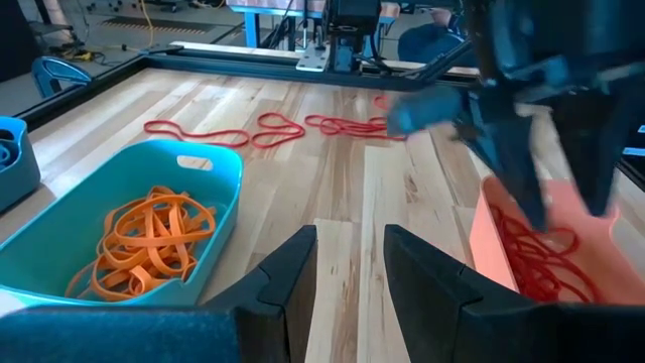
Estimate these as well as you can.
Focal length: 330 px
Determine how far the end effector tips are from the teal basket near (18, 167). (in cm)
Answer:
About 32.8 centimeters
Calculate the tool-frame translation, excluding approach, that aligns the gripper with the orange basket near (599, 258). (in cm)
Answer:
Right: 19.9 centimeters and down: 8.2 centimeters
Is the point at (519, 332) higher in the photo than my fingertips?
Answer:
No
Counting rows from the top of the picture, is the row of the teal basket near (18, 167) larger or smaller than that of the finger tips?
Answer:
Smaller
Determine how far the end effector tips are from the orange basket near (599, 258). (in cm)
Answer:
About 24.5 centimeters
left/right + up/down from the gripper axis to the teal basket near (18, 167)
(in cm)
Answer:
Left: 27.8 centimeters and down: 2.8 centimeters
